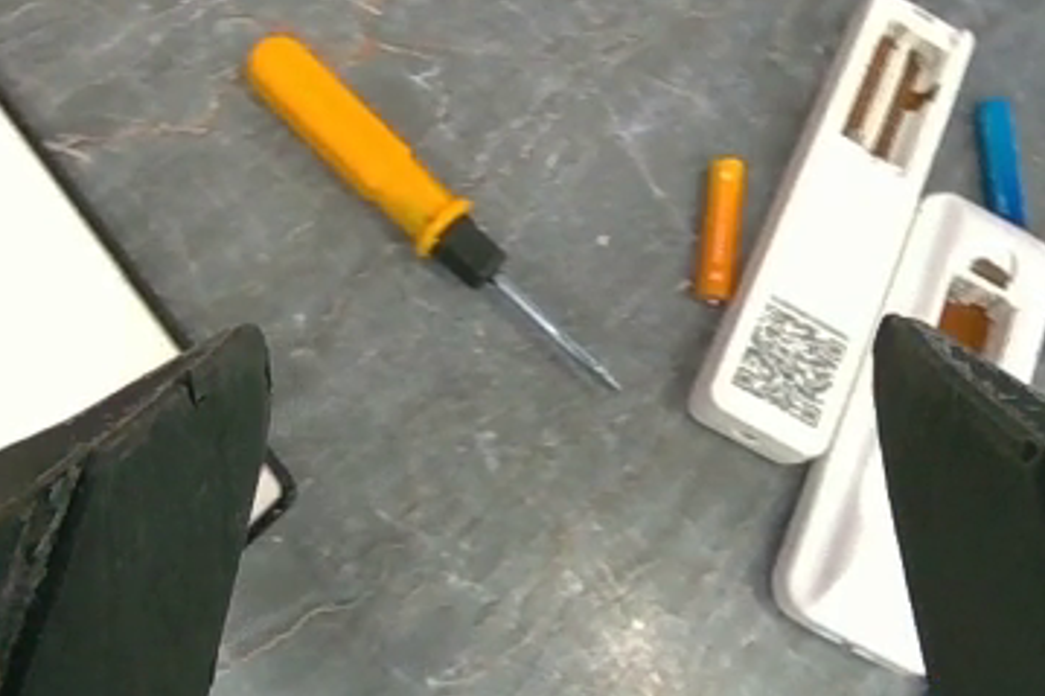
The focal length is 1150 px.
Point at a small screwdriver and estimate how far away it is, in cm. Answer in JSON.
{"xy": [292, 82], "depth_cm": 30.1}
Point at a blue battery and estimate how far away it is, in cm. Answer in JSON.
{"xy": [996, 147], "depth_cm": 35.9}
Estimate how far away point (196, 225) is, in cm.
29.5
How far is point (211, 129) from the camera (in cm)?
30.5
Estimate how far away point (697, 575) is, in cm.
29.6
